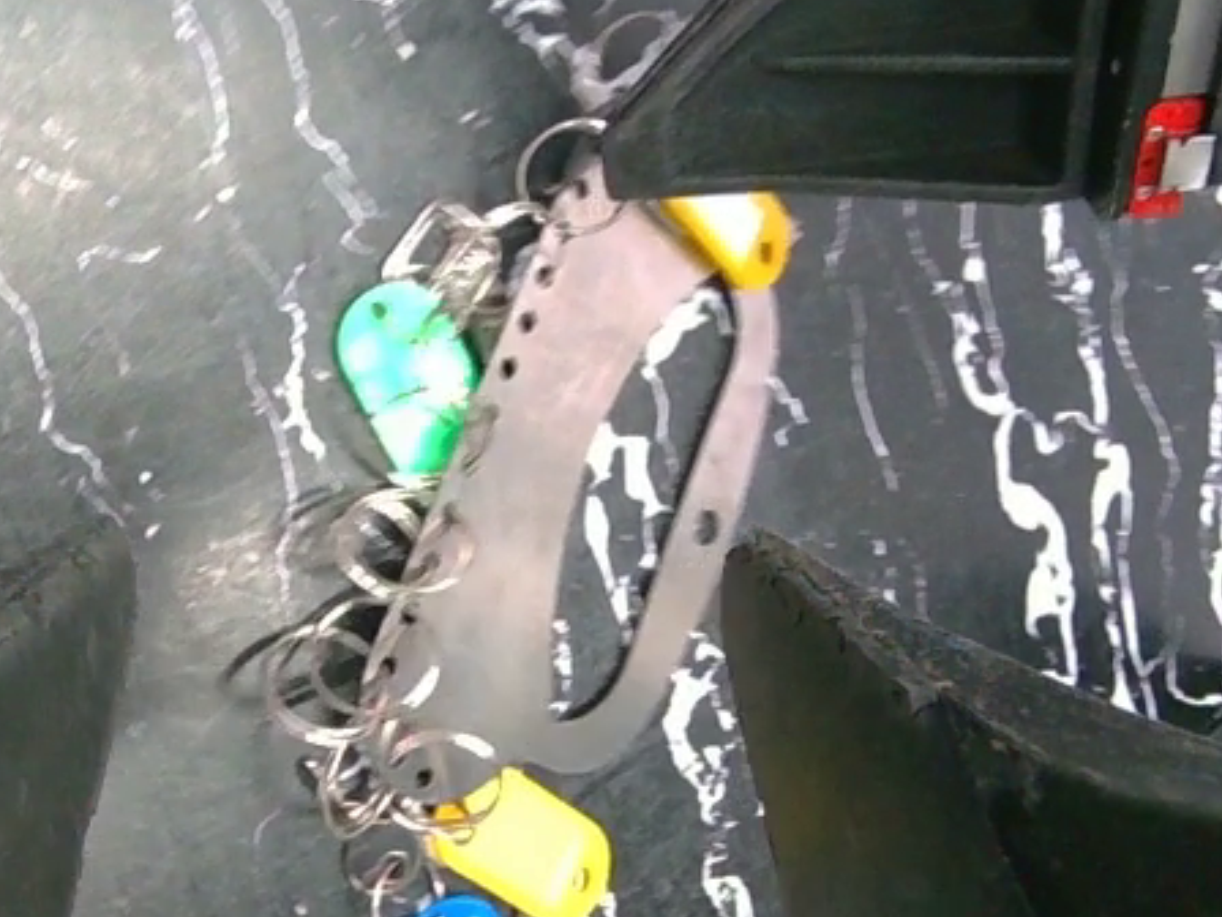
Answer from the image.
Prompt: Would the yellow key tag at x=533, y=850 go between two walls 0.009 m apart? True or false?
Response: False.

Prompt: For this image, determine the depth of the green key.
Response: About 0.22 m.

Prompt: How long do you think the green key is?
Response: About 0.03 m.

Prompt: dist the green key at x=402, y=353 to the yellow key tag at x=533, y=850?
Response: About 0.10 m.

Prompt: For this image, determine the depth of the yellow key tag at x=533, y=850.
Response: About 0.24 m.

